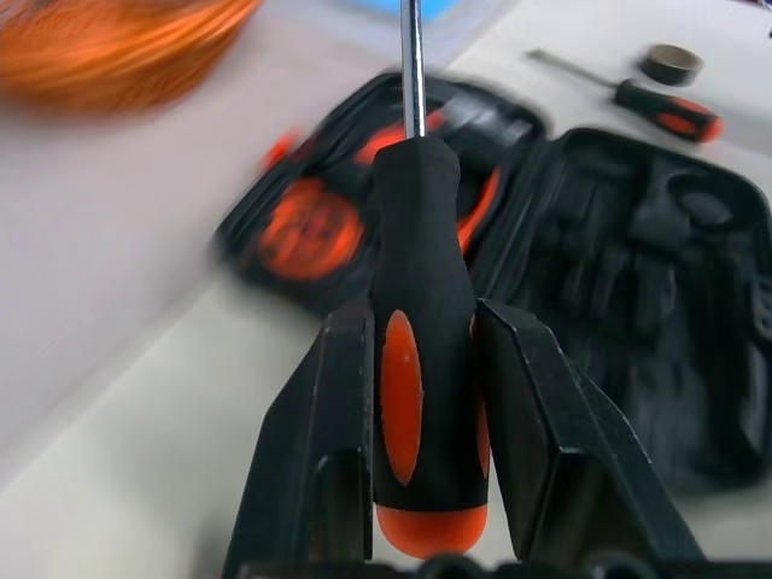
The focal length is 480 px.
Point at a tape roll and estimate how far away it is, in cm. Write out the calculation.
Pixel: (672, 60)
Opposite edges: (646, 53), (693, 77)
Size in pixels = sqrt((693 - 646)^2 + (77 - 53)^2) = 53 px
Real size ≈ 4.9 cm
Distance from the camera = focal length * real size / size in pixels = 480 * 4.9 / 53 = 44.4 cm
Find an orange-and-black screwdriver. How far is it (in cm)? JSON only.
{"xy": [420, 361], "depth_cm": 8.6}
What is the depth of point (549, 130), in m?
0.337
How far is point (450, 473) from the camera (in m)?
0.083
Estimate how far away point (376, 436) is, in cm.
8.6
